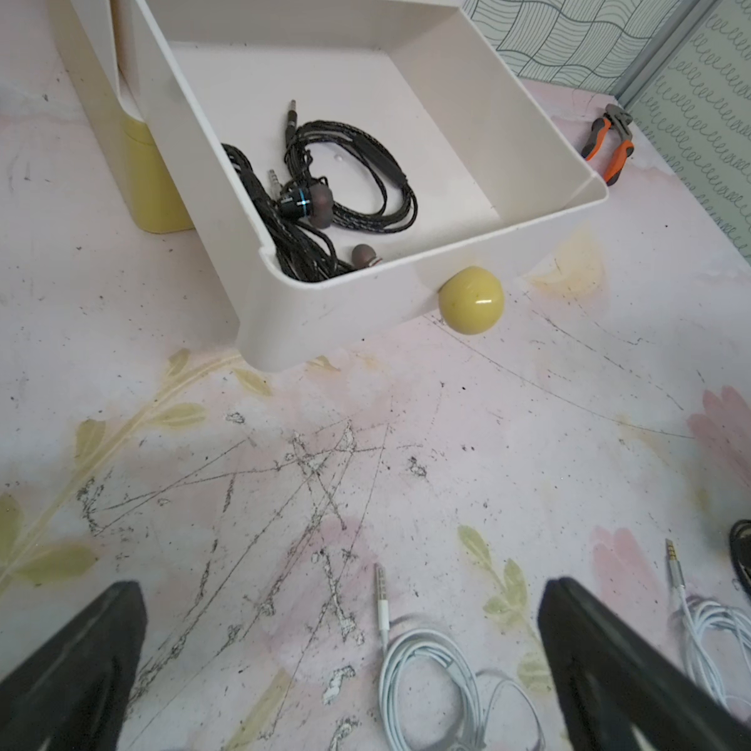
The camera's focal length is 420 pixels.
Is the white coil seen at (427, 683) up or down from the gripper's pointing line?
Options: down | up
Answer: down
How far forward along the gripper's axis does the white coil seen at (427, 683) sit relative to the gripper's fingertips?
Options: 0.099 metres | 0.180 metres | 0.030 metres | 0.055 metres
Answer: 0.055 metres
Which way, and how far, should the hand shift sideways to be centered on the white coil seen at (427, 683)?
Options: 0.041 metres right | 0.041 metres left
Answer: 0.041 metres right
